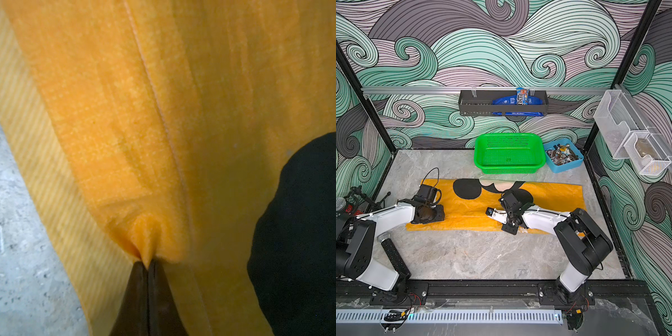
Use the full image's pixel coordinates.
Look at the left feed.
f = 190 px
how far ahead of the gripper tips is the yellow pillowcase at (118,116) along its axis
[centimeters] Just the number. 1.1
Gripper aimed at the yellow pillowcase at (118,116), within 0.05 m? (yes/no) No
